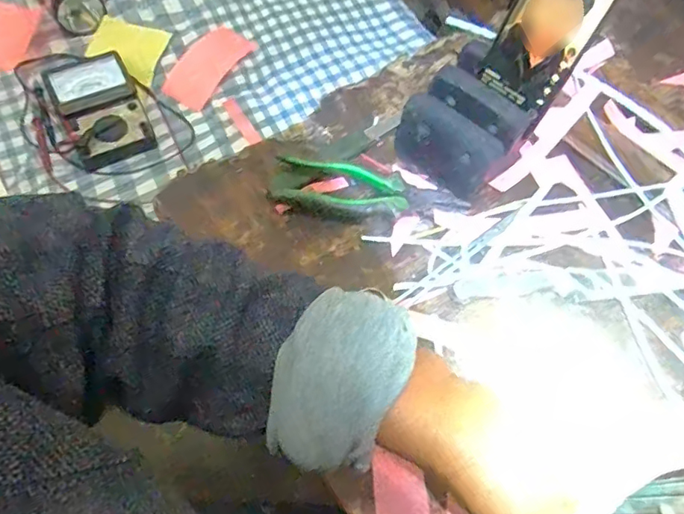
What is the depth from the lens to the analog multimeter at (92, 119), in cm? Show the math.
Edge pixels: (77, 61), (118, 162)
Real size across the view ≈ 16.1 cm
Size in the image = sqrt((118 - 77)^2 + (162 - 61)^2) = 109 px
Focal length ≈ 540 px
Distance = focal length * real size / size in the image = 540 * 16.1 / 109 = 79.8 cm
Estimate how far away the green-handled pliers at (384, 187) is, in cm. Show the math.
Edge pixels: (273, 179), (469, 207)
Real size across the view ≈ 19.6 cm
Size in the image = sqrt((469 - 273)^2 + (207 - 179)^2) = 198 px
Distance = focal length * real size / size in the image = 540 * 19.6 / 198 = 53.5 cm
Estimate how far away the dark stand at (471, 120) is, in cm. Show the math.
Edge pixels: (486, 47), (397, 154)
Real size across the view ≈ 14.2 cm
Size in the image = sqrt((486 - 397)^2 + (154 - 47)^2) = 139 px
Distance = focal length * real size / size in the image = 540 * 14.2 / 139 = 55.2 cm
